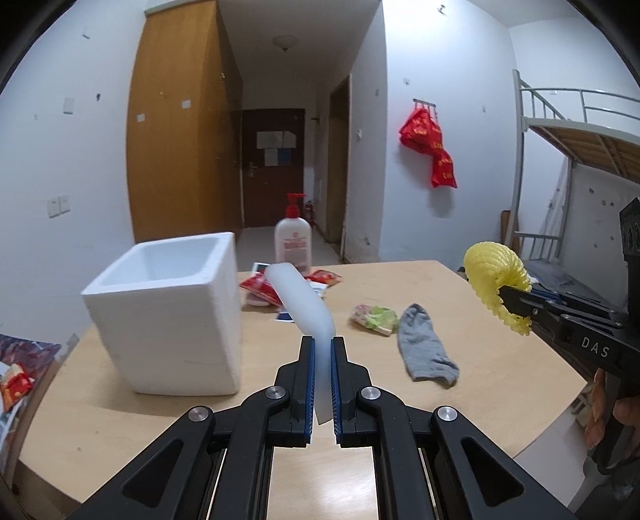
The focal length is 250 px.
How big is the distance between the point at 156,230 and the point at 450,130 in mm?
2358

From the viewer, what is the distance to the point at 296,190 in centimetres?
412.0

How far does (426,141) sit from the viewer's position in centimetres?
147.0

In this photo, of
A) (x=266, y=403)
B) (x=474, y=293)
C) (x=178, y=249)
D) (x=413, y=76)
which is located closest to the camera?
(x=266, y=403)

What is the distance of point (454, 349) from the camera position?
1.152 ft

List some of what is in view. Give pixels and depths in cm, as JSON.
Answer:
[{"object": "table", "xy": [461, 306], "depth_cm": 48.0}, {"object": "white foam box", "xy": [170, 314], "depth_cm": 21.1}, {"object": "white foam strip", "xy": [301, 306], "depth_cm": 13.8}, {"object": "packets", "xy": [259, 287], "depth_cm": 45.0}, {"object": "sock", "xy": [425, 350], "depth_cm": 34.6}]

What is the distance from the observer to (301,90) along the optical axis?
3.486m

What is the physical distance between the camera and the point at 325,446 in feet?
0.686

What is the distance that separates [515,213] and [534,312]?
1.556 m

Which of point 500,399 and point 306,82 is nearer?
point 500,399

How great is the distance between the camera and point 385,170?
163.2 cm

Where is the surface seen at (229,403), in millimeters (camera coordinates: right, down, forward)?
(-113, 175, 256)

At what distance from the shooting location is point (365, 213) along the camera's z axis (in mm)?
2045

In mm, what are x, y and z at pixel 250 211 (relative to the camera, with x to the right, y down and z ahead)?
(-1184, -831, 4091)

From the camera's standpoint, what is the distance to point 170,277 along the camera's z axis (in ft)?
1.163

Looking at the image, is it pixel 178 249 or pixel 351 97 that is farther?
pixel 351 97

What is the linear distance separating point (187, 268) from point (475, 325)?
532 mm

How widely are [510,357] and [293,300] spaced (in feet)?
1.348
